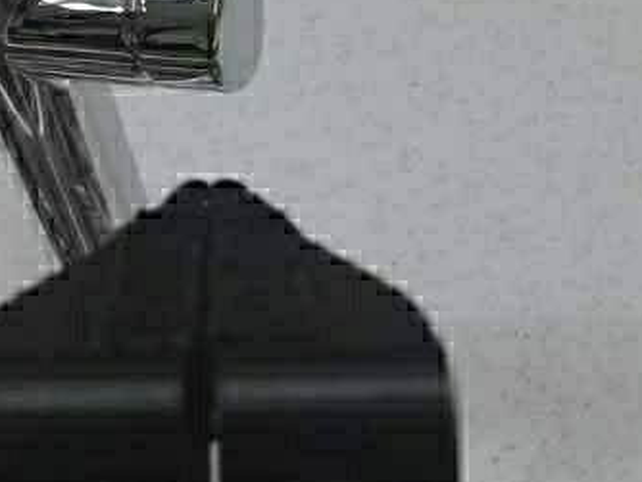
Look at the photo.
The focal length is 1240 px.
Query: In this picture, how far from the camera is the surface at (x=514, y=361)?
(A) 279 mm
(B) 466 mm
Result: B
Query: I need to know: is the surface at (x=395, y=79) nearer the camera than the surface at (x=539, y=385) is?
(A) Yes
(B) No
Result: B
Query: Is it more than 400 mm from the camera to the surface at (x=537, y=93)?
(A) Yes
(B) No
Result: A
